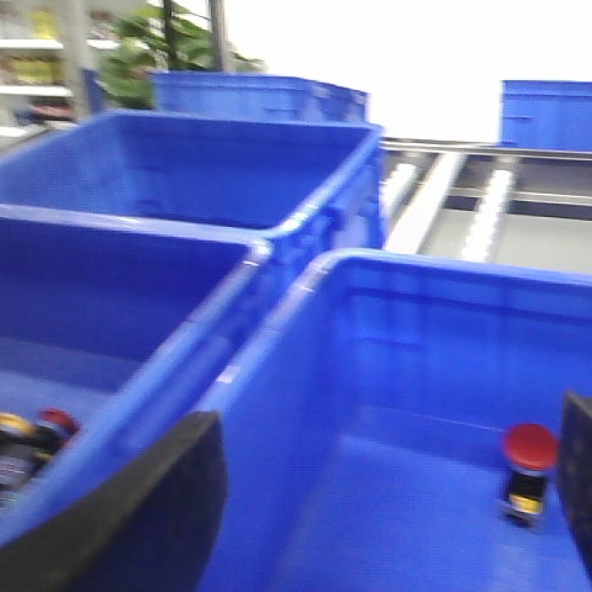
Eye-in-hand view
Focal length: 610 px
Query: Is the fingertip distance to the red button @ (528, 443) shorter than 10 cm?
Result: Nope
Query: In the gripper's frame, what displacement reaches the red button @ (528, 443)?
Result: 9.9 cm to the right / 18.3 cm down / 26.0 cm forward
